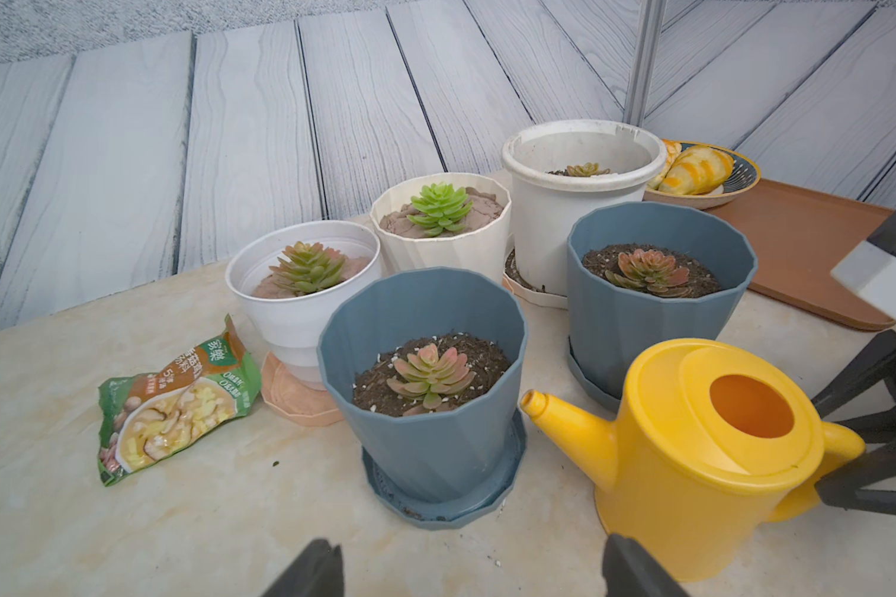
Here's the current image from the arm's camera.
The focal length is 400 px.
**how far do the fingers have to go forward to get to the blue pot at (618, 318)
[a] 202 mm
[b] 428 mm
[c] 907 mm**
a

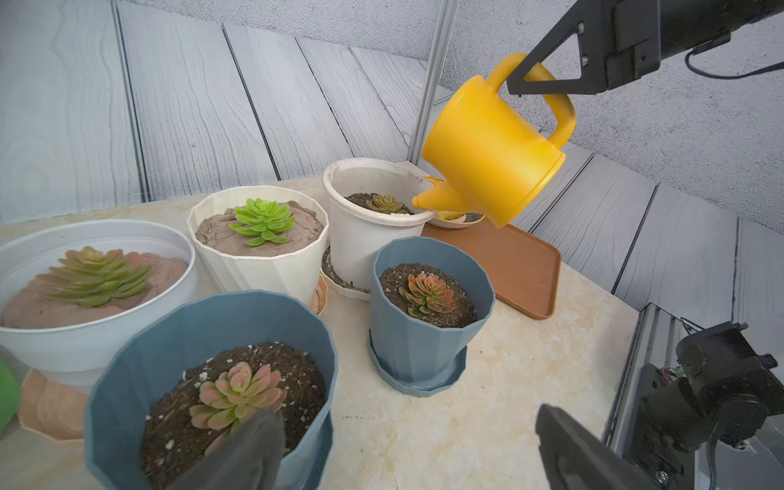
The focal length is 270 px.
**how far do the fingers have to go forward to get to the yellow watering can
[a] 213 mm
[b] 141 mm**
a

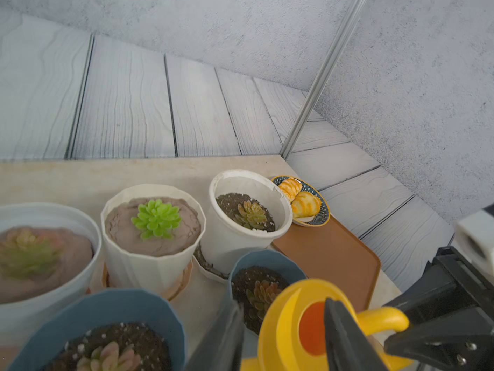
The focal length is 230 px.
**how far do the fingers have to go forward to get to the succulent at (157, 218)
[a] 214 mm
[b] 324 mm**
a

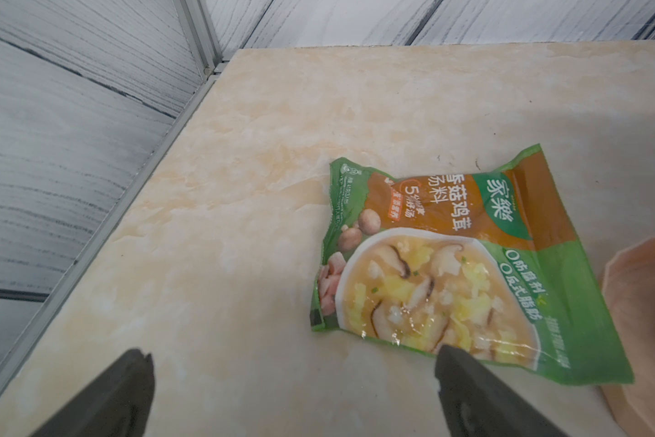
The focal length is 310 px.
**how far do the fingers have to go forward to get to the soup packet
[a] 796 mm
[b] 364 mm
[c] 76 mm
[d] 166 mm**
c

